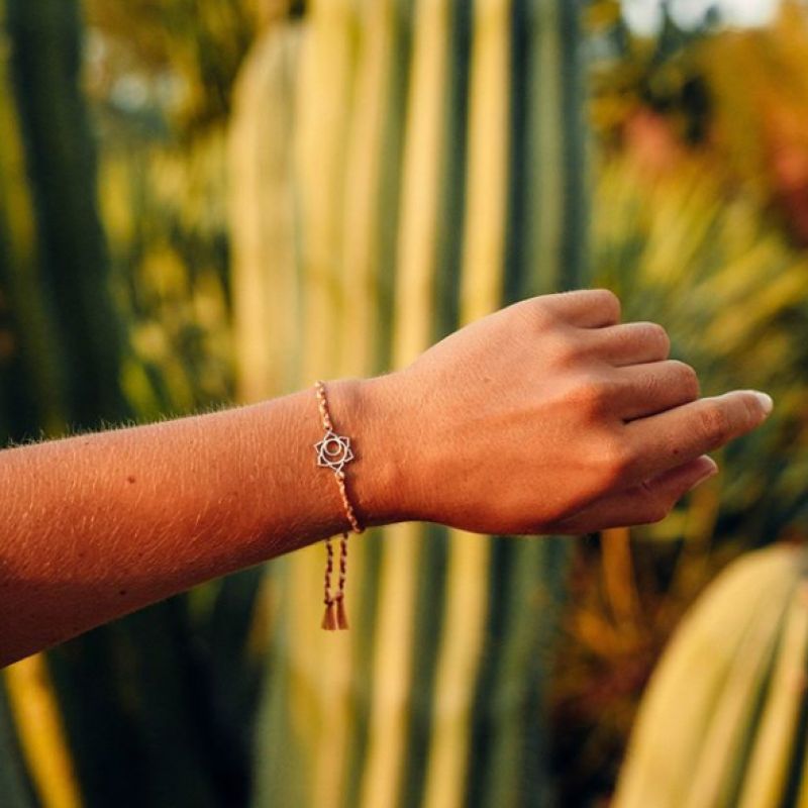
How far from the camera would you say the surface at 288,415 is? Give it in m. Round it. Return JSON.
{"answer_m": 0.74}

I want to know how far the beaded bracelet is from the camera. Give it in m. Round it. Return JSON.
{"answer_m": 0.73}

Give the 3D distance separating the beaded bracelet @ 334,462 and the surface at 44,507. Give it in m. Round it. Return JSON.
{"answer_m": 0.11}

